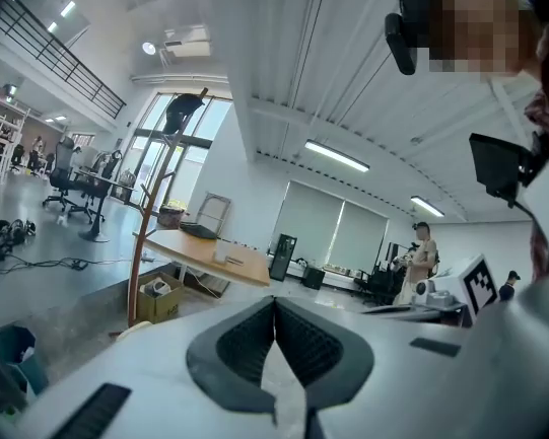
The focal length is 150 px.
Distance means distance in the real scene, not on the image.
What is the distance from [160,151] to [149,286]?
16.348 ft

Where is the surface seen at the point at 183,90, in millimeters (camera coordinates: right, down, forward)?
(-3308, -4716, 4111)

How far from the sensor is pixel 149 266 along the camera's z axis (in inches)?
53.61

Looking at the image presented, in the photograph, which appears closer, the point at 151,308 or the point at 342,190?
the point at 151,308

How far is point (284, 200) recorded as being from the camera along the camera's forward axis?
13.332 ft

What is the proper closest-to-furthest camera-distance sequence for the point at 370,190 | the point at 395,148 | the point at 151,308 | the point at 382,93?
the point at 151,308 < the point at 382,93 < the point at 395,148 < the point at 370,190

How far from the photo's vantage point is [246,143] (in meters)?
3.141

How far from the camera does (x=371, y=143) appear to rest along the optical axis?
86.76 inches

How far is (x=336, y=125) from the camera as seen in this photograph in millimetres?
2151

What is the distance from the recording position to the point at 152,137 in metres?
4.155

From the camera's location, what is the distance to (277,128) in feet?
8.794

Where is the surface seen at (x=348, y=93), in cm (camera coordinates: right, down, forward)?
(93.9, -159.2, 151.4)

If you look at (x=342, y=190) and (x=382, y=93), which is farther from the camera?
(x=342, y=190)

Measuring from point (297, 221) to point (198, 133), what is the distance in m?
4.188

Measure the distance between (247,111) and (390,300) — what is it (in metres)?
5.160

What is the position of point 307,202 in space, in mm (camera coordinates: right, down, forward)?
(905, -468, 4088)

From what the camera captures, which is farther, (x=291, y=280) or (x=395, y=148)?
(x=291, y=280)

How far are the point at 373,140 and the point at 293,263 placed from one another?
10.449ft

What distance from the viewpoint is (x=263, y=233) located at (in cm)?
392.3

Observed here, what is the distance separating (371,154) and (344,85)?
137.1cm

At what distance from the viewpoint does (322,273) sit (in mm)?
3487

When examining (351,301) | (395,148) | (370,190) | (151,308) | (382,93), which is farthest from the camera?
(370,190)

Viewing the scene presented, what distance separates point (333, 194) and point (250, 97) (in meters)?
3.116
